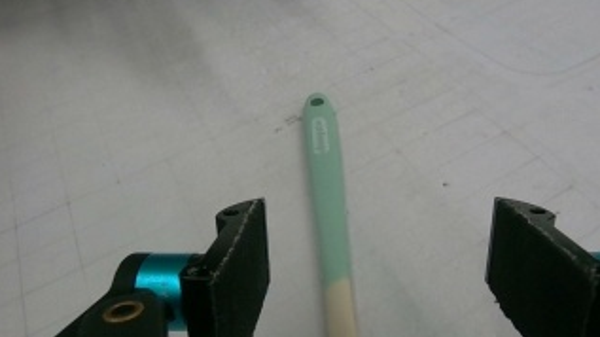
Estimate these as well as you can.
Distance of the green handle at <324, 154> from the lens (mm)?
193 mm.
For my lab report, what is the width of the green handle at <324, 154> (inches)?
0.5 in.
